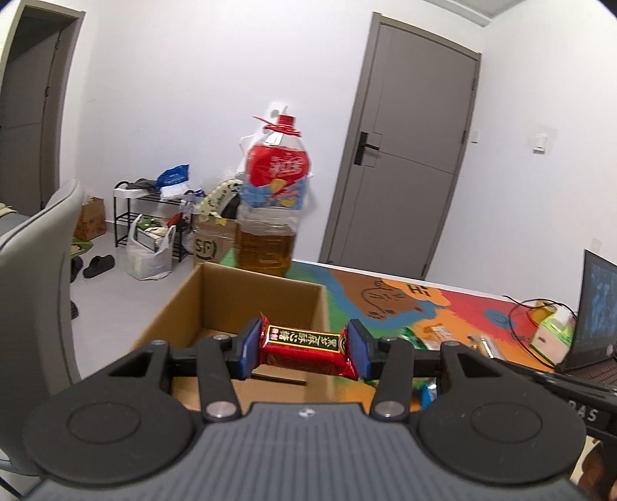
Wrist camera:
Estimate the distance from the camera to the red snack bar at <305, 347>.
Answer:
I'd say 0.13 metres.
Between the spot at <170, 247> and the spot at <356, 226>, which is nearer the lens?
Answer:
The spot at <170, 247> is nearer the lens.
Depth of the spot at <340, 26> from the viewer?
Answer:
That's 1.46 metres.
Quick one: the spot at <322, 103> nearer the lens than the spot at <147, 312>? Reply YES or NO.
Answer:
NO
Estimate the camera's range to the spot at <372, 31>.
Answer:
Estimated at 1.46 metres.
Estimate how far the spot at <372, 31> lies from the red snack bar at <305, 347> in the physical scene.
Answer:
Approximately 2.11 metres.
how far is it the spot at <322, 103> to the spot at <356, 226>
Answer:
Close to 0.88 metres.
